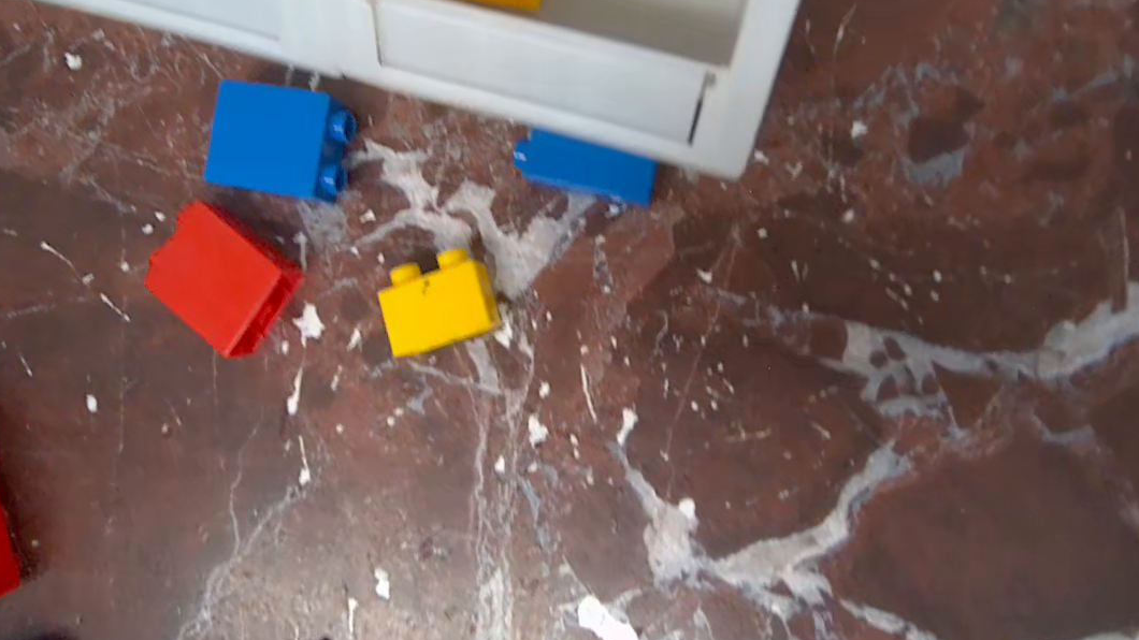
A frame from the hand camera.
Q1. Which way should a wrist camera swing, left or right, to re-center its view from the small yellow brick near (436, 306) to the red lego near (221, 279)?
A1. left

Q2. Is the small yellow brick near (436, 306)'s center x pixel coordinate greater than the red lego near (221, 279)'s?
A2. yes

